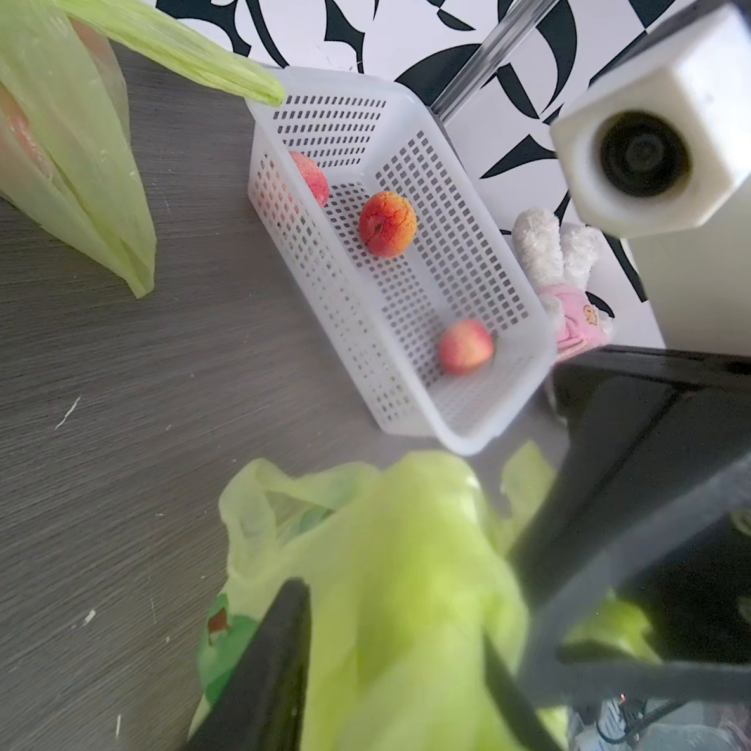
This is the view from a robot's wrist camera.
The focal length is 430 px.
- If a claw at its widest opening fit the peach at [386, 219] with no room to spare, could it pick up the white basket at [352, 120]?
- No
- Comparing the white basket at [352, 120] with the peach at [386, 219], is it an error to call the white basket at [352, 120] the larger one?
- No
